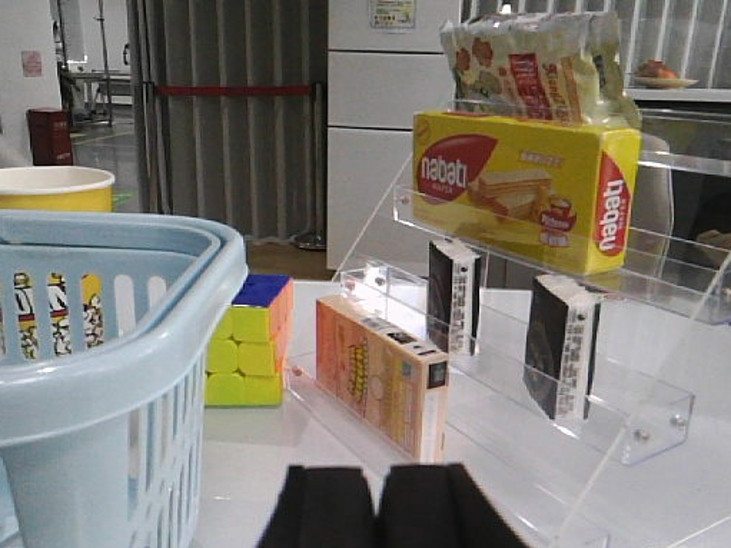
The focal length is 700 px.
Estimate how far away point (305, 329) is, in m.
0.756
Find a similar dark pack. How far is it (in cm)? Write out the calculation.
Location: (451, 298)
Opposite edges: (451, 352), (455, 242)
Apparent span = √((455 - 451)² + (352 - 242)²) = 110 px
Real span ≈ 7.9 cm
Depth = focal length · real span / apparent span = 700 · 7.9 / 110 = 50.3 cm
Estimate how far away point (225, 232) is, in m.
0.381
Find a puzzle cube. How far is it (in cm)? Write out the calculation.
Location: (248, 342)
Opposite edges: (241, 406), (259, 274)
Apparent span = √((259 - 241)² + (406 - 274)²) = 133 px
Real span ≈ 11.6 cm
Depth = focal length · real span / apparent span = 700 · 11.6 / 133 = 61.1 cm
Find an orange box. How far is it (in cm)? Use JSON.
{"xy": [375, 374], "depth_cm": 52.2}
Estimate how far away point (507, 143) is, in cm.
49.1
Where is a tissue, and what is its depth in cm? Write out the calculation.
Location: (561, 348)
Opposite edges: (553, 418), (567, 278)
Apparent span = √((567 - 553)² + (418 - 278)²) = 141 px
Real span ≈ 8.3 cm
Depth = focal length · real span / apparent span = 700 · 8.3 / 141 = 41.2 cm
